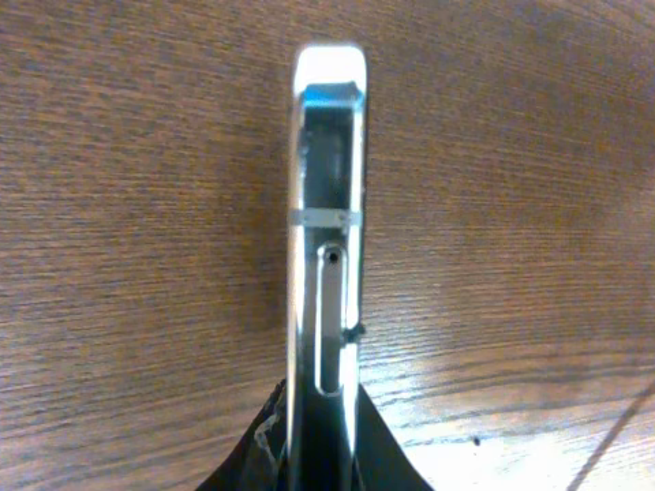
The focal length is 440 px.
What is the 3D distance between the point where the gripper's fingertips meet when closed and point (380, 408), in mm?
56

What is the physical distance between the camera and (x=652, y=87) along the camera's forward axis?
0.618 ft

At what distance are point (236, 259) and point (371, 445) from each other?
2.68 inches

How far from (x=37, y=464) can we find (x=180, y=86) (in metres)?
0.098

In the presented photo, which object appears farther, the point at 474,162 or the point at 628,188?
the point at 628,188

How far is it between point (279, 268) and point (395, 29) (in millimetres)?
80

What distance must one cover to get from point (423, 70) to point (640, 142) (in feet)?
0.381

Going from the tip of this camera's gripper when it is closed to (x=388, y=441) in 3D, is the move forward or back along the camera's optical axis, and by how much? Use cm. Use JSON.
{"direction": "back", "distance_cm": 2.8}

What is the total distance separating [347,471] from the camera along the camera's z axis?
67mm

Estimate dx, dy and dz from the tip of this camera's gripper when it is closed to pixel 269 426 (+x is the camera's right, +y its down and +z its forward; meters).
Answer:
(-0.009, -0.005, -0.023)

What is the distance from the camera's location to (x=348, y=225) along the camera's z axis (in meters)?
0.066

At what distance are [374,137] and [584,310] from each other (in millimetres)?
122

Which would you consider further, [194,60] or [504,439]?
[504,439]

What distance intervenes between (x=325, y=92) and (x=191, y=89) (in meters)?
0.060

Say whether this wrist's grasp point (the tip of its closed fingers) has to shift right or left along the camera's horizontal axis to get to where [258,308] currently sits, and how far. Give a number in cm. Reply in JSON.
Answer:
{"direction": "left", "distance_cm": 1.9}

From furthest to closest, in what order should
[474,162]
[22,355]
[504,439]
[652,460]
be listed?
[652,460] → [504,439] → [474,162] → [22,355]

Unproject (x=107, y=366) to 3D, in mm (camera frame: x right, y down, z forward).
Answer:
(-55, 30, 109)

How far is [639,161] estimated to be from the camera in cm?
18.9

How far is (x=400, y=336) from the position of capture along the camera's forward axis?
0.145 metres

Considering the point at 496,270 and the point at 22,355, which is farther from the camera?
the point at 496,270

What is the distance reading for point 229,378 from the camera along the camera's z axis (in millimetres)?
123

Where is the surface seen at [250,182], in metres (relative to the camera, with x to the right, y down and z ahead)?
(-0.021, -0.017, 0.120)

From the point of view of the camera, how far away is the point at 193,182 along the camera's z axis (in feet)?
0.373

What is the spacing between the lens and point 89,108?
10.2cm

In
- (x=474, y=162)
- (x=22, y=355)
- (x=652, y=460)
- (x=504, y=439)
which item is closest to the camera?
(x=22, y=355)

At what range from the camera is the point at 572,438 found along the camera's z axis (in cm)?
18.9

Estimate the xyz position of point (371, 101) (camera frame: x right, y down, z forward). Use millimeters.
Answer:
(13, -43, 132)
